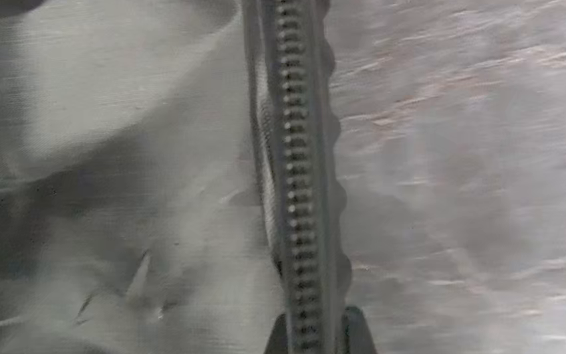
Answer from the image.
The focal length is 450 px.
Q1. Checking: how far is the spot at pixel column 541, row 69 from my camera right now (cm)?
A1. 14.4 cm.

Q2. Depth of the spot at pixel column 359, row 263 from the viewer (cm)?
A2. 16.7 cm.

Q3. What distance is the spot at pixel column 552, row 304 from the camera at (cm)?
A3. 14.6 cm.

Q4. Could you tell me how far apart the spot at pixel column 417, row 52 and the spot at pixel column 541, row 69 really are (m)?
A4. 0.042 m.

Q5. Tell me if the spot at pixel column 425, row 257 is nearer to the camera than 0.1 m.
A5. No.

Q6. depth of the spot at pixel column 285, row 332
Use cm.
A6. 9.1 cm.

